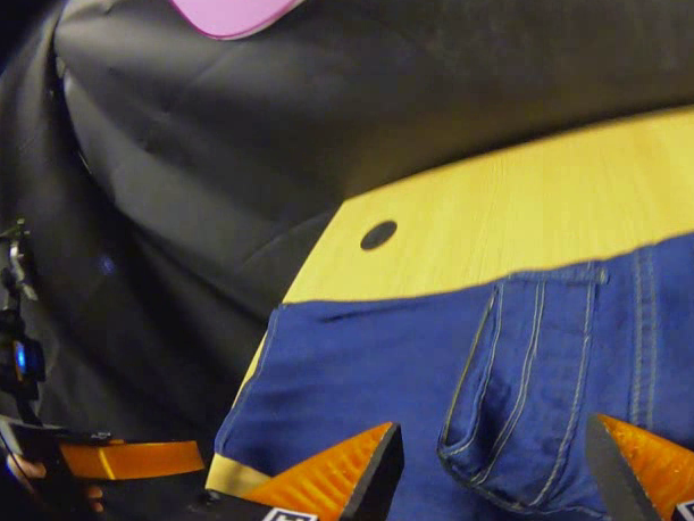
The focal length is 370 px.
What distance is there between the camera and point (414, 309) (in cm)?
31.7

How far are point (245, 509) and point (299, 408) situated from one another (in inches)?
9.16

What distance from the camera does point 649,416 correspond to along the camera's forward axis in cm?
11.4

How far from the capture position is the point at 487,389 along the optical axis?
0.20m

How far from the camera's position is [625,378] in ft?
0.46

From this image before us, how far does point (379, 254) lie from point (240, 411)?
0.26m

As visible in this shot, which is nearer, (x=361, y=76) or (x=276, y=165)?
(x=361, y=76)

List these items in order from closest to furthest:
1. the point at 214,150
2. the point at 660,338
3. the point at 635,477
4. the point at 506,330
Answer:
the point at 635,477
the point at 660,338
the point at 506,330
the point at 214,150

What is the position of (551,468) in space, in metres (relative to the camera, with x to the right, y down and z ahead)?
(0.091, 0.120, 0.134)

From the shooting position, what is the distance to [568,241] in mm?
263

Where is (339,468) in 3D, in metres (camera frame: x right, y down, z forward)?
(-0.010, 0.081, 0.111)

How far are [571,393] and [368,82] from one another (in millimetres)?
413

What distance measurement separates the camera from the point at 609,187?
27.5 cm

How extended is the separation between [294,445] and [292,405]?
0.05 m

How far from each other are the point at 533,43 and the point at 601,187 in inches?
7.71

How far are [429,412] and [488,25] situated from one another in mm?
410

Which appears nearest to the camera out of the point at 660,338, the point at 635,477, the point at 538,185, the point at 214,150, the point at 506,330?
the point at 635,477

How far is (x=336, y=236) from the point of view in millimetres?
545

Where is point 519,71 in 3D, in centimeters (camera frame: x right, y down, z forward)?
(16.6, -24.3, 32.2)

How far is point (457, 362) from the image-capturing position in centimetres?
23.7

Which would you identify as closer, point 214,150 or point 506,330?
point 506,330

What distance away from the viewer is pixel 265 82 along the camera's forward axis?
16.67 inches

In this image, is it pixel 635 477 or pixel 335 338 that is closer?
pixel 635 477
